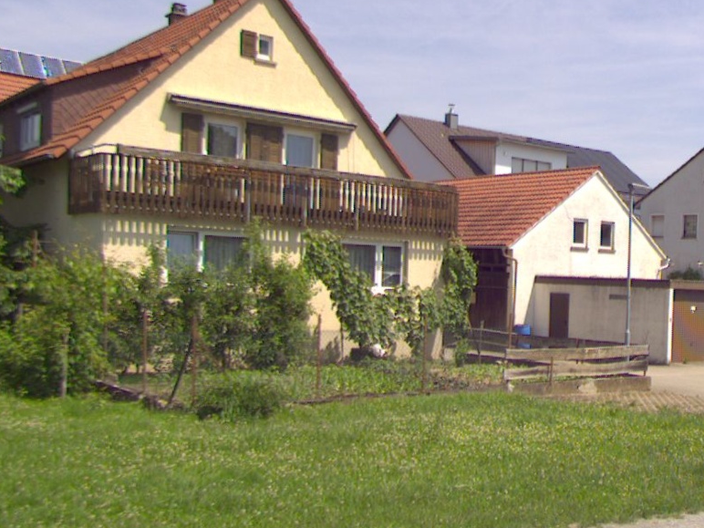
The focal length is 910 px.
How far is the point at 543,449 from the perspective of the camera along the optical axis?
9.71 meters

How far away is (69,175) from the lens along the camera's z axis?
833 inches

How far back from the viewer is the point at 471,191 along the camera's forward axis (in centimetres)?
3718

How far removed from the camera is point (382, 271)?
77.9ft

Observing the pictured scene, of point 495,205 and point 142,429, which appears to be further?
point 495,205

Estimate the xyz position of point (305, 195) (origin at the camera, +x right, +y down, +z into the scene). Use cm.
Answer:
(-100, -153, 2194)

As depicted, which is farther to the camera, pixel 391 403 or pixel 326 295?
pixel 326 295

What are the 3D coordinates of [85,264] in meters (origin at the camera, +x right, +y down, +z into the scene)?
(-4.68, 0.02, 17.66)

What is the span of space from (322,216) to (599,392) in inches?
323

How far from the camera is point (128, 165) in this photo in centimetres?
1980

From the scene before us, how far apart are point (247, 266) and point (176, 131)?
4.20 metres

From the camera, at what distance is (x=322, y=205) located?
22.2 m

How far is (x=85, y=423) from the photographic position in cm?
1230

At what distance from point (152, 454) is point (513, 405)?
5.66 m

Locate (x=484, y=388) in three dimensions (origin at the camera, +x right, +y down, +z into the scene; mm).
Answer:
(2339, 2127, 15798)

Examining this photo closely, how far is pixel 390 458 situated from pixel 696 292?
20405mm

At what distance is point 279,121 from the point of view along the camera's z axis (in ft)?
79.0

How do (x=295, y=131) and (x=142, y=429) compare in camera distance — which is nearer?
(x=142, y=429)

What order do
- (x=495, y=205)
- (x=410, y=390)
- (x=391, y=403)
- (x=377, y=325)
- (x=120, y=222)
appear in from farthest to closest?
(x=495, y=205) → (x=377, y=325) → (x=120, y=222) → (x=410, y=390) → (x=391, y=403)

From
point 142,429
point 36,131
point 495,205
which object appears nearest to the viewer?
point 142,429

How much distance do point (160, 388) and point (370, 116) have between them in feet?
35.8

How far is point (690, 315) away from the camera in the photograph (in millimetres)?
26858

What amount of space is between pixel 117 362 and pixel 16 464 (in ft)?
31.7
